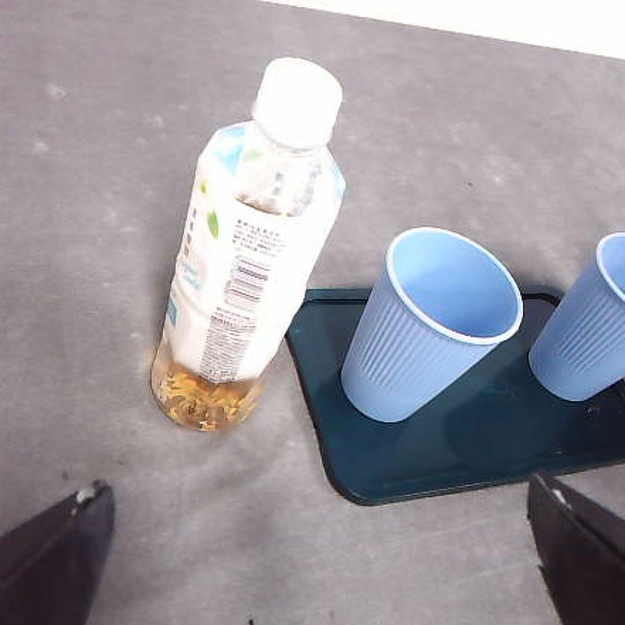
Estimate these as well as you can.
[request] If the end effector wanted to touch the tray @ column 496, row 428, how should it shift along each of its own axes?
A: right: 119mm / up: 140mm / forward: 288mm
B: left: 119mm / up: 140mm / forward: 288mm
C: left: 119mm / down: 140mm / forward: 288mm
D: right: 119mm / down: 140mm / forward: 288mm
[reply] D: right: 119mm / down: 140mm / forward: 288mm
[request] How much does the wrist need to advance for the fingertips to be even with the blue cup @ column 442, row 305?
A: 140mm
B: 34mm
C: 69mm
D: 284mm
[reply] D: 284mm
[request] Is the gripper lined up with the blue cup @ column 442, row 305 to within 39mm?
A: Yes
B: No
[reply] B: No
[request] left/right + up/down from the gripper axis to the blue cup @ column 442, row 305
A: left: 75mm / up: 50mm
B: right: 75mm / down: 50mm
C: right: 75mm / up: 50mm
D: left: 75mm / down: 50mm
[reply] B: right: 75mm / down: 50mm
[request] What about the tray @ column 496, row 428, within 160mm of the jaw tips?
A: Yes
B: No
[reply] B: No
